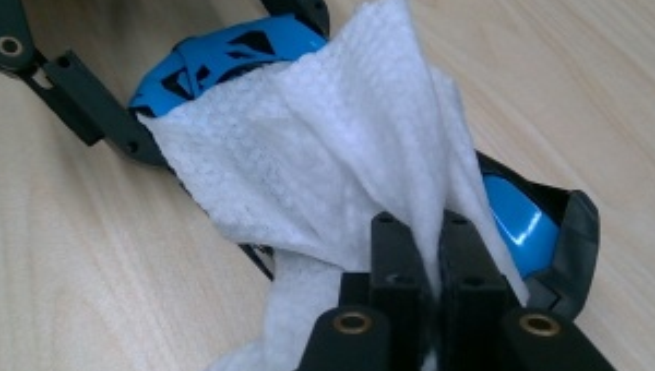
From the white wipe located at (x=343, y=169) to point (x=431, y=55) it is 10.4 centimetres.
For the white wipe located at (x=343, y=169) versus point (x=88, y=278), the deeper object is point (x=88, y=278).
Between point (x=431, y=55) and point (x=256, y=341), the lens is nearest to point (x=256, y=341).
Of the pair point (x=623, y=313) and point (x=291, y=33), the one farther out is point (x=291, y=33).
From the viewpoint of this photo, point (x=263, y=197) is 11.5 centimetres away.
